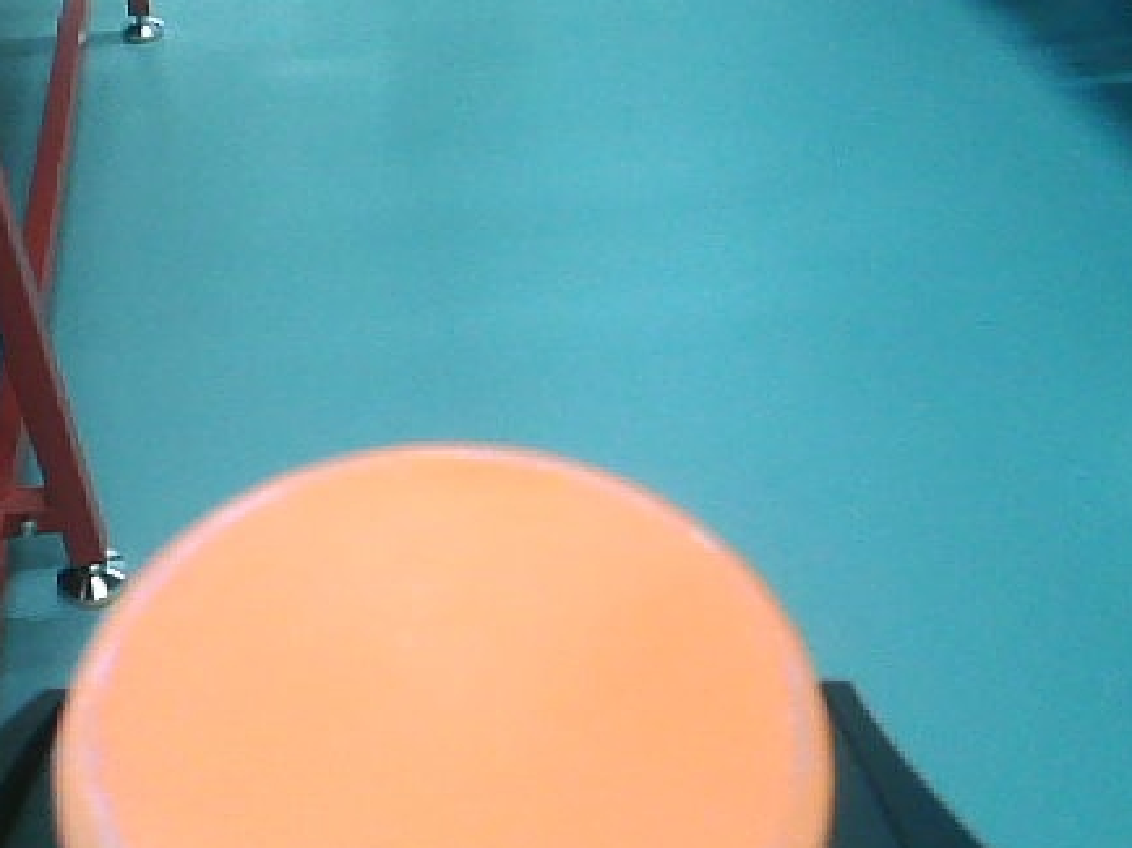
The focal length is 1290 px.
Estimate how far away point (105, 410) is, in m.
1.72
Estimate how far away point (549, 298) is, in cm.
184.3
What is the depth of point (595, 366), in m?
1.73
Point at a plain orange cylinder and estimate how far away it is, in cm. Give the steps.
Pixel: (442, 744)
Endpoints: (53, 765), (833, 765)
Apparent span = 833 − 53 = 780 px
True span ≈ 4.9 cm
Distance = focal length × true span / apparent span = 1290 × 4.9 / 780 = 8.1 cm
